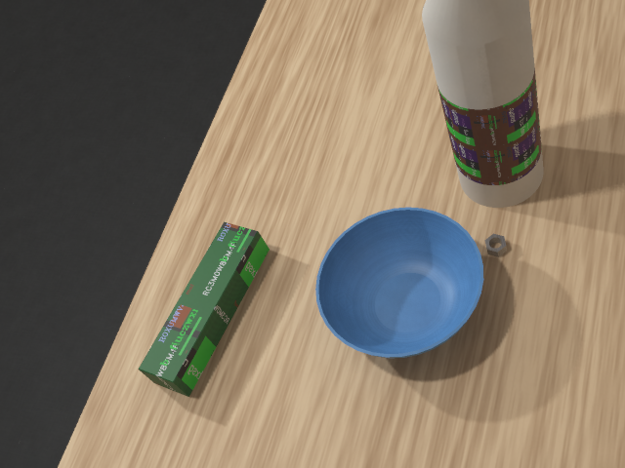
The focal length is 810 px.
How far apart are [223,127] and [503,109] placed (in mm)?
409

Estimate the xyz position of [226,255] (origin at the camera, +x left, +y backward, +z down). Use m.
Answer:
(0.089, -0.843, 0.023)

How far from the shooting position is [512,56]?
65.5 centimetres

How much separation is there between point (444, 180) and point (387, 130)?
0.10 m

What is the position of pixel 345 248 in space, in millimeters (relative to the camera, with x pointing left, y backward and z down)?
(-33, -802, 14)

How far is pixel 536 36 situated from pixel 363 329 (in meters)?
0.42

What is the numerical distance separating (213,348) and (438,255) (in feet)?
0.81

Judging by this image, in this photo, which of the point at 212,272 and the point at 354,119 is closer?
the point at 212,272

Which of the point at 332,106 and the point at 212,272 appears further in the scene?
the point at 332,106

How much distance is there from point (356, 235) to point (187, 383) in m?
0.22

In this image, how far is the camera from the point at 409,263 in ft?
2.67

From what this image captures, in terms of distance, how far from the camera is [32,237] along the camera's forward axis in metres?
2.17

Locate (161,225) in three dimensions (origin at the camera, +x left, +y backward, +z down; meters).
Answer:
(0.382, -2.068, -0.021)

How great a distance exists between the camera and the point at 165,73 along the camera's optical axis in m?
2.38

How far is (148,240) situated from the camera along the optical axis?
6.739 ft

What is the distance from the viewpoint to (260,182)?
0.94 m

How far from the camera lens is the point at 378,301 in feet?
2.63

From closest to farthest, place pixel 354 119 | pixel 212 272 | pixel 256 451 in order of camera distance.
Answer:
pixel 256 451
pixel 212 272
pixel 354 119

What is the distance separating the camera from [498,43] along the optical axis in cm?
63.8

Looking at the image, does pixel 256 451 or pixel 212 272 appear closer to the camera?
pixel 256 451

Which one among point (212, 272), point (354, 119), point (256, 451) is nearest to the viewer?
point (256, 451)

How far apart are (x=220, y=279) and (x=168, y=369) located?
10.4cm

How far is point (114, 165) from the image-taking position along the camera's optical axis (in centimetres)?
223.5
